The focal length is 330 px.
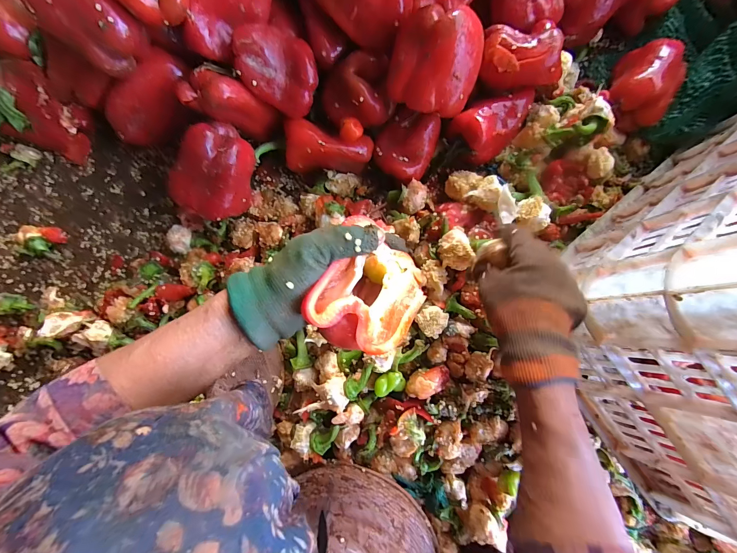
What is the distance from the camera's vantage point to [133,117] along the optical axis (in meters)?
0.38

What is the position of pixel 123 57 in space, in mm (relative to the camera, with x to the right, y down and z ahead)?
(-240, -214, 324)

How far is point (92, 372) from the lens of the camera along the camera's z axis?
220 mm

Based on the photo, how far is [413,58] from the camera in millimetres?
331

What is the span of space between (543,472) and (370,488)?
21.0cm

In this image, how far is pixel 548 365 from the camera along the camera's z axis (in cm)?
25.8

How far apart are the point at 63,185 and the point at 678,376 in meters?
0.69

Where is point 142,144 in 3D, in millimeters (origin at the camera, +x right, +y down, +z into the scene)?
(-286, -167, 419)

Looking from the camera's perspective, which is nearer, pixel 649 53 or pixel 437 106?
pixel 437 106

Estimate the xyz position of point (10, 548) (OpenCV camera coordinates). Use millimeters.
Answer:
(-98, 74, 90)

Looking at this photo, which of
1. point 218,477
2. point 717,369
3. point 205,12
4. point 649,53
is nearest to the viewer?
point 218,477

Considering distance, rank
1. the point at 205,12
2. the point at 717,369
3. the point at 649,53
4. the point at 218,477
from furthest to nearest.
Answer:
1. the point at 649,53
2. the point at 205,12
3. the point at 717,369
4. the point at 218,477

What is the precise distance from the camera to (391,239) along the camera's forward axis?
303mm

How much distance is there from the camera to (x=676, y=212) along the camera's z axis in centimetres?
29.9

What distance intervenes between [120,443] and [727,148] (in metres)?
0.54

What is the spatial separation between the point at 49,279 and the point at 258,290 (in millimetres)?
393

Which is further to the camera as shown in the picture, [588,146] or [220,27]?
[588,146]

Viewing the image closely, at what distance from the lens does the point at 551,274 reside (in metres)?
0.28

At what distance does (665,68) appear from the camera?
38.3 cm

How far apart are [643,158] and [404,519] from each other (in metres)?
0.56

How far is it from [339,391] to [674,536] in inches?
18.84

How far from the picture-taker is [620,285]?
0.28 metres
